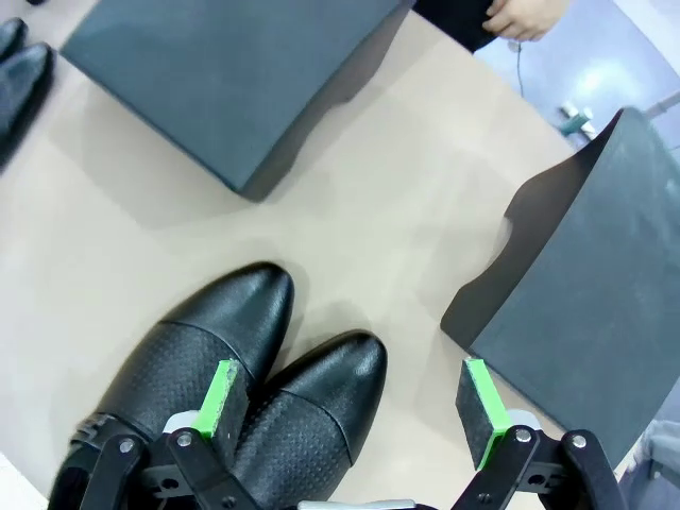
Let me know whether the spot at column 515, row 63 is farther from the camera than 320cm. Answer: No.
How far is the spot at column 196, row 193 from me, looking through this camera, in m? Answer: 0.283m.
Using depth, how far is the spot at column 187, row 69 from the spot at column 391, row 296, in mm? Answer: 224mm.
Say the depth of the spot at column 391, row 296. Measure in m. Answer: 0.297m.
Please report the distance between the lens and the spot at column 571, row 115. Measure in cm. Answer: 146.1cm.
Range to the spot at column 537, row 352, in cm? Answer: 24.2cm.
